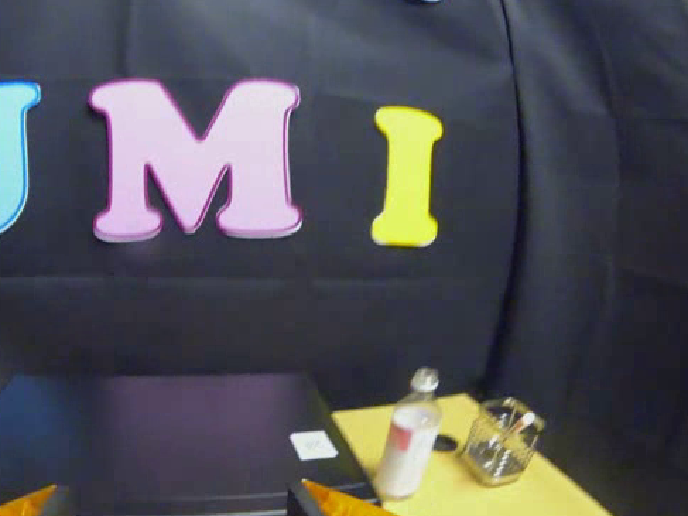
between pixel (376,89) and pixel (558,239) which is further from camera pixel (558,239)
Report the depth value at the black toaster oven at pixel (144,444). 0.304 metres
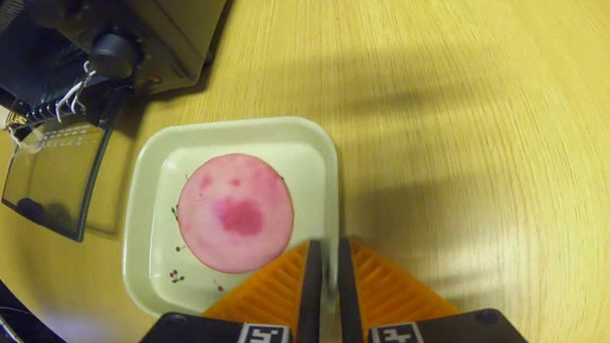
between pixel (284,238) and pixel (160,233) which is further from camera pixel (160,233)
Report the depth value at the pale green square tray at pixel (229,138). 0.193 metres
